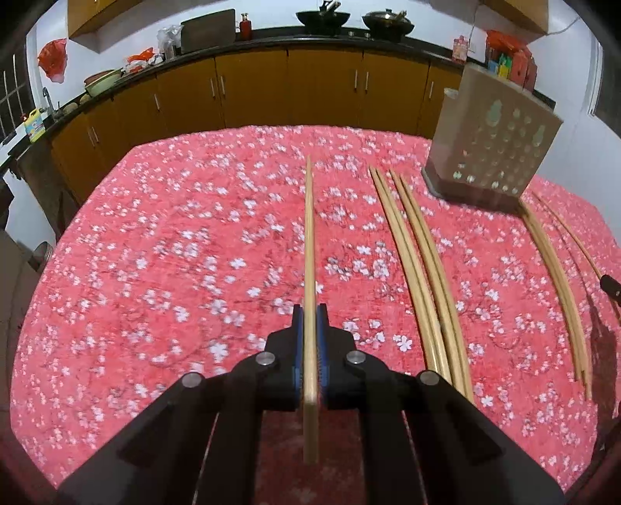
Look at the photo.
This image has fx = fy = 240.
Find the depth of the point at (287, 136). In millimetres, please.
291
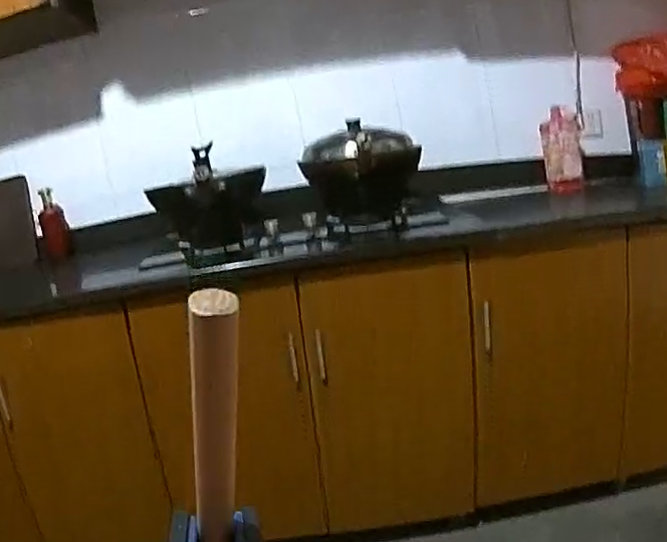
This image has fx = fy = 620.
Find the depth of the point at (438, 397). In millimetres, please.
1400
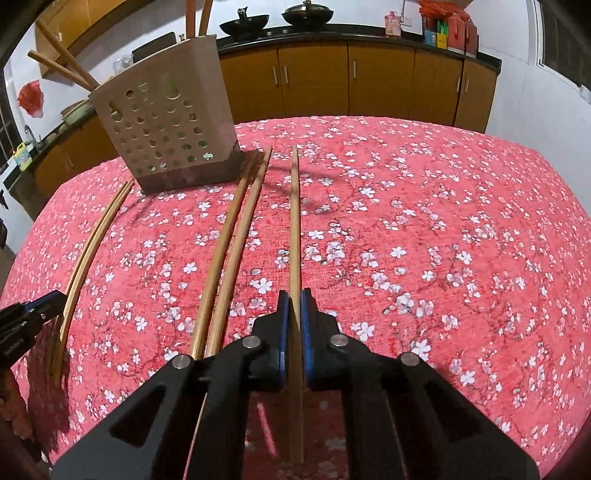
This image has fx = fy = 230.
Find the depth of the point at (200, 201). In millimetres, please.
202
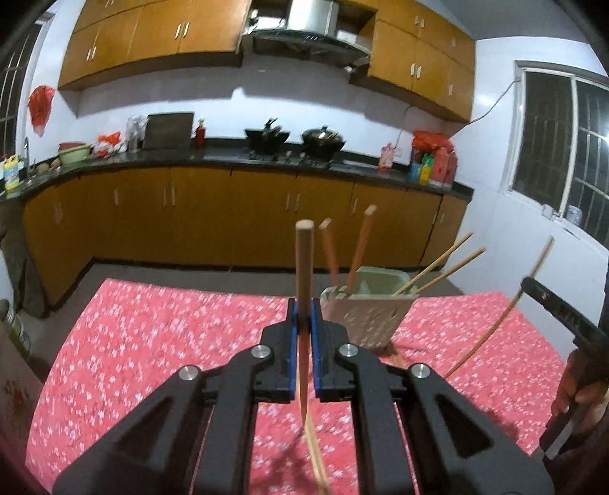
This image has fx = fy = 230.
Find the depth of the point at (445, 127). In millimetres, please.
1841
